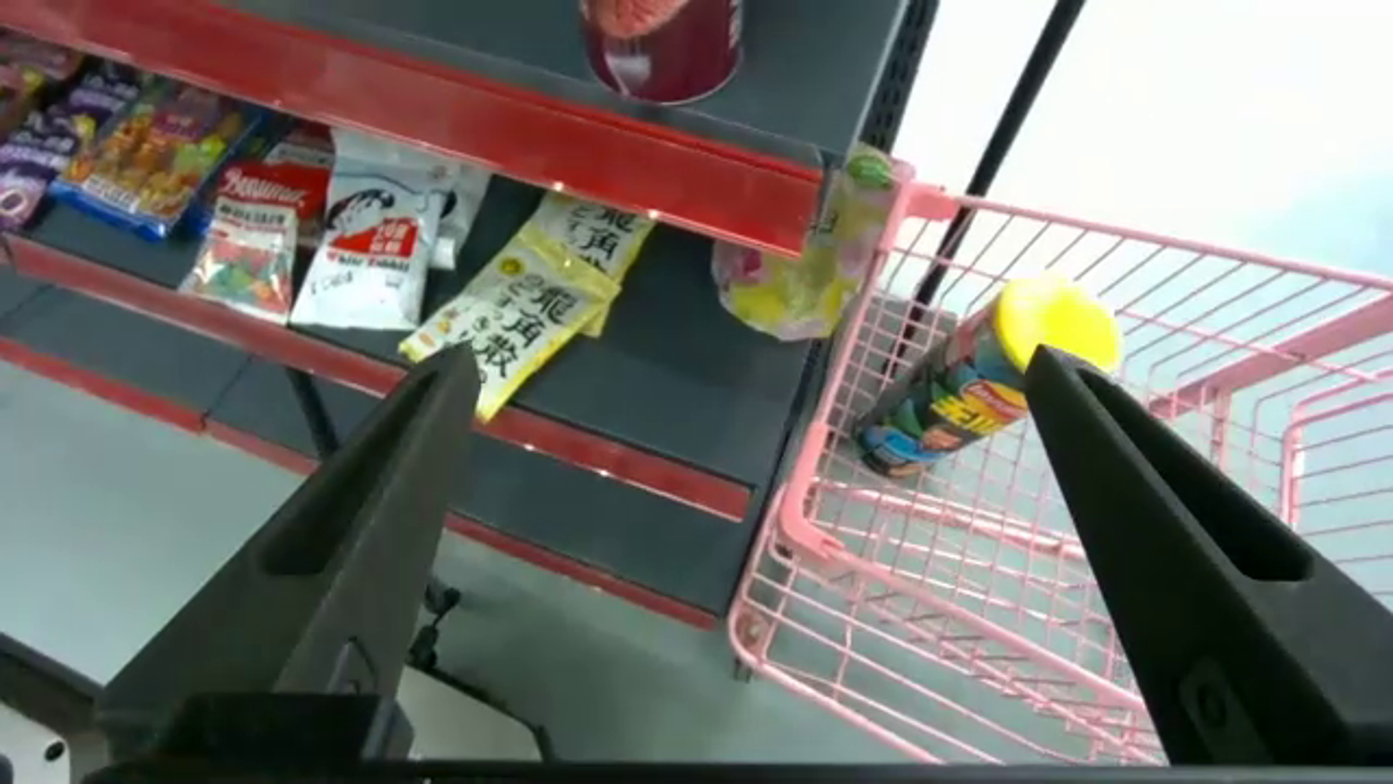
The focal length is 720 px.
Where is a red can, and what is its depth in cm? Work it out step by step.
Location: (660, 42)
Edges: (588, 51), (738, 51)
Span in the image = 738 - 588 = 150 px
Real span ≈ 5.9 cm
Distance = focal length * real span / span in the image = 720 * 5.9 / 150 = 28.3 cm
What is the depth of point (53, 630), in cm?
112.1
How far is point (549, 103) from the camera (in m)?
0.310
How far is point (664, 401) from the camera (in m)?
0.699
